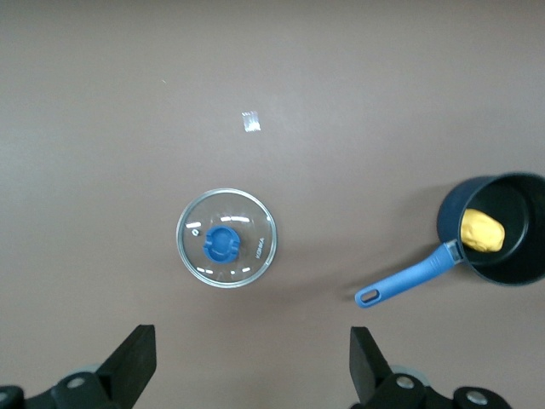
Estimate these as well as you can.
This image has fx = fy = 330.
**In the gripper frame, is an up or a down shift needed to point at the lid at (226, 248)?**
down

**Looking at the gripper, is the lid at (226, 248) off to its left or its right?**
left

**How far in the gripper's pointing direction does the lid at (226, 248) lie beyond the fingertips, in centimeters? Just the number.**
36.1

